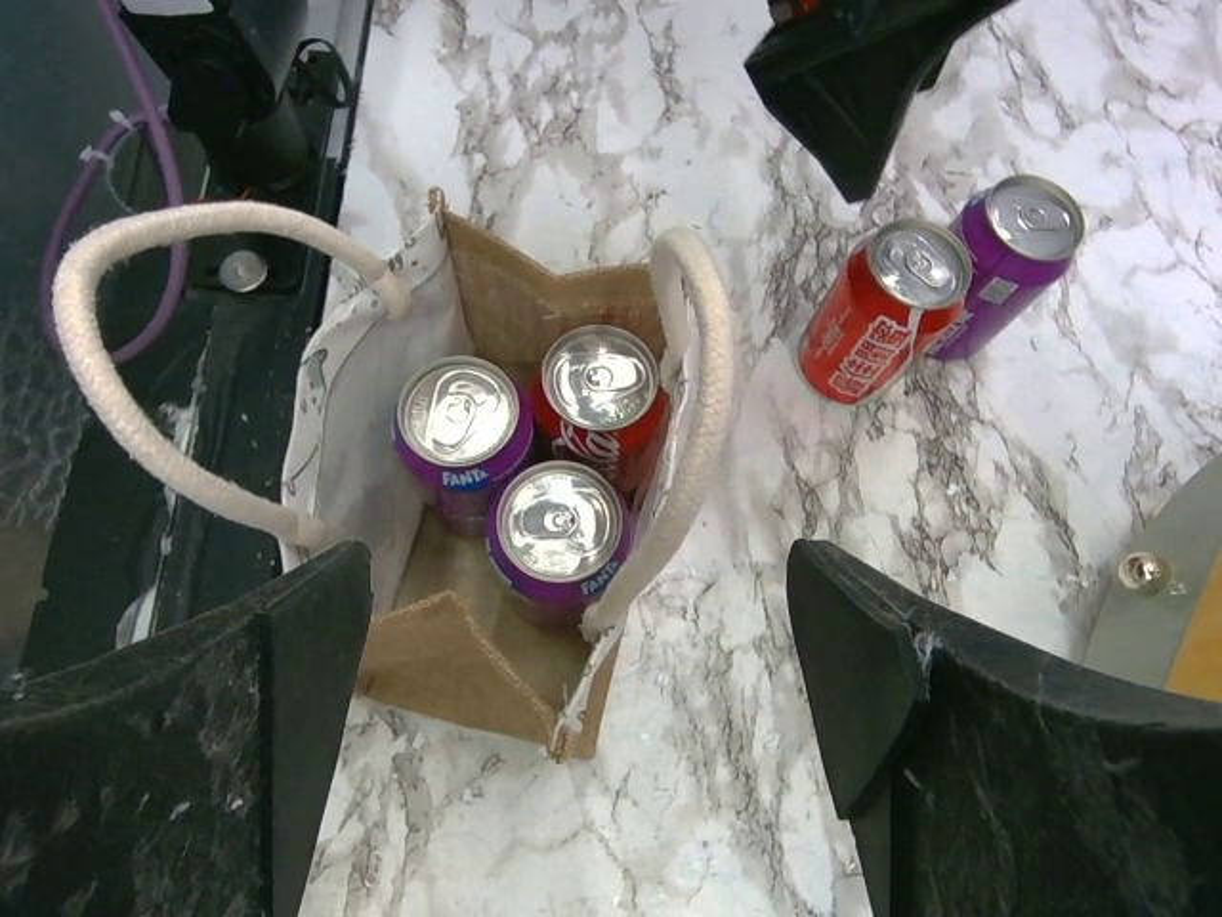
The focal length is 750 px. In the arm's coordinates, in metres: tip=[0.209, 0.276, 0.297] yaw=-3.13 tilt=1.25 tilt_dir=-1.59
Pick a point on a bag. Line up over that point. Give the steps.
Bag: at (451, 654)
Going straight down, the gripper lands at: (555, 678)
Gap right in the image ~ -0.044 m
Gap up in the image ~ 0.001 m
Image right, in the arm's axes = (cos(yaw), sin(yaw)) = (cos(-3.13), sin(-3.13)) = (-1.000, -0.012)
Image up, in the arm's axes = (-sin(yaw), cos(yaw)) = (0.012, -1.000)
Move = gap right * image right + gap up * image up = -0.044 * (-1.000, -0.012) + 0.001 * (0.012, -1.000) = (0.044, 0.000) m
Target = tip + move = (0.209, 0.276) + (0.044, 0.000) = (0.253, 0.276) m
Distance to move = sqrt(0.044**2 + 0.000**2) = 0.044 m
Lined up to begin with (within 0.02 m)? 0.044 >= 0.02, so no
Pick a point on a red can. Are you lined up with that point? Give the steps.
Red can: at (898, 295)
Going straight down, the gripper lands at: (555, 678)
Gap right in the image ~ 0.166 m
Gap up in the image ~ 0.173 m
Image right, in the arm's axes = (cos(yaw), sin(yaw)) = (cos(-3.13), sin(-3.13)) = (-1.000, -0.012)
Image up, in the arm's axes = (-sin(yaw), cos(yaw)) = (0.012, -1.000)
Move = gap right * image right + gap up * image up = 0.166 * (-1.000, -0.012) + 0.173 * (0.012, -1.000) = (-0.164, -0.175) m
Target = tip + move = (0.209, 0.276) + (-0.164, -0.175) = (0.045, 0.101) m
Distance to move = sqrt((-0.164)**2 + (-0.175)**2) = 0.240 m
Lined up (within 0.02 m)? 0.240 >= 0.02, so no
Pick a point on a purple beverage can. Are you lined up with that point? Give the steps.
Purple beverage can: at (1020, 230)
Going straight down, the gripper lands at: (555, 678)
Gap right in the image ~ 0.241 m
Gap up in the image ~ 0.216 m
Image right, in the arm's axes = (cos(yaw), sin(yaw)) = (cos(-3.13), sin(-3.13)) = (-1.000, -0.012)
Image up, in the arm's axes = (-sin(yaw), cos(yaw)) = (0.012, -1.000)
Move = gap right * image right + gap up * image up = 0.241 * (-1.000, -0.012) + 0.216 * (0.012, -1.000) = (-0.238, -0.219) m
Target = tip + move = (0.209, 0.276) + (-0.238, -0.219) = (-0.029, 0.057) m
Distance to move = sqrt((-0.238)**2 + (-0.219)**2) = 0.323 m
Lined up (within 0.02 m)? 0.323 >= 0.02, so no
